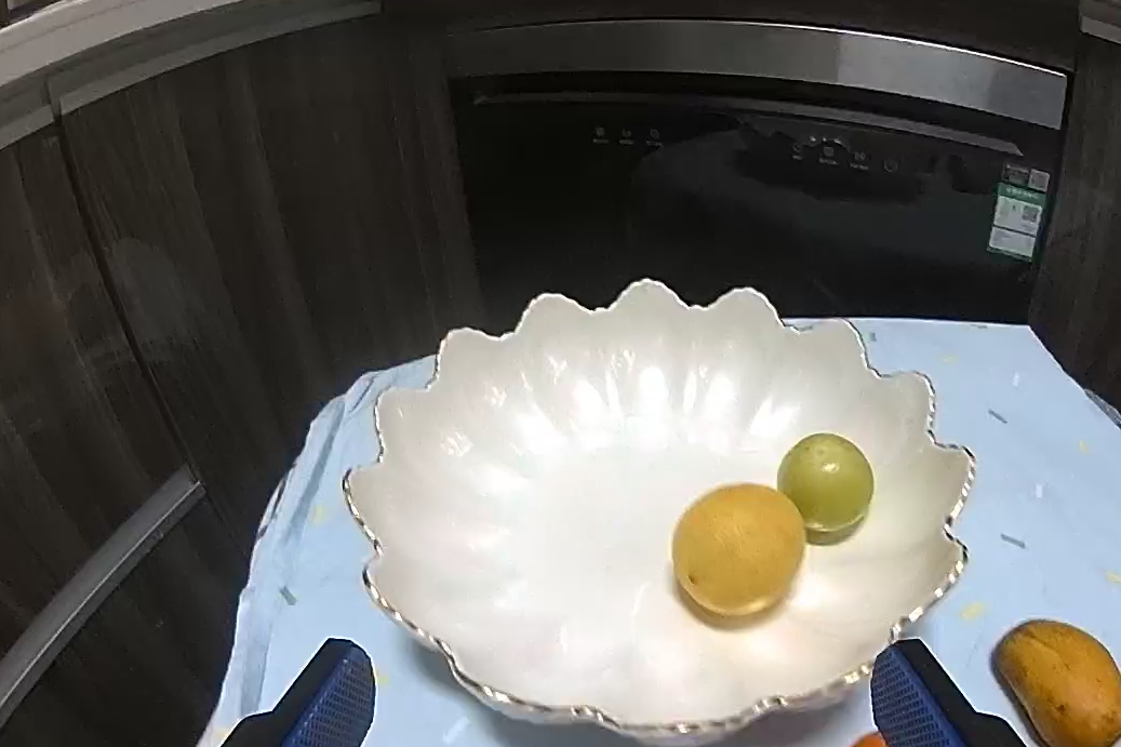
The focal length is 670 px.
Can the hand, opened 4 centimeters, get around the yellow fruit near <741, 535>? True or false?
False
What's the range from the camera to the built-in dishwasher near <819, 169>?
51.9 centimeters
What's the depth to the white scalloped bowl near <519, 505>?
34.6 centimeters
